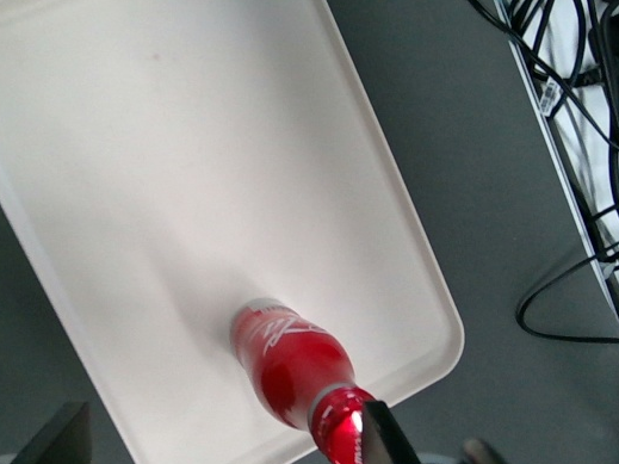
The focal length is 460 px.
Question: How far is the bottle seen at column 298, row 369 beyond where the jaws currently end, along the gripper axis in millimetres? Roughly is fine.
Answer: About 72 mm

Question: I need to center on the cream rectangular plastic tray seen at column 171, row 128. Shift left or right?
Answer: Left

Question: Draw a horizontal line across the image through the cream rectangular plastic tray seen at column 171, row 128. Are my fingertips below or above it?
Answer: Below

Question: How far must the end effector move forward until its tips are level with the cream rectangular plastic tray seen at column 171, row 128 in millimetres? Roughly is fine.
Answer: About 172 mm

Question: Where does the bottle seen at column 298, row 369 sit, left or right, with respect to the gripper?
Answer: Right

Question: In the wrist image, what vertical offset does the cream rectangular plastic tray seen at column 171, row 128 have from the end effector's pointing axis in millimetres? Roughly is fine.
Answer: Up: 116 mm

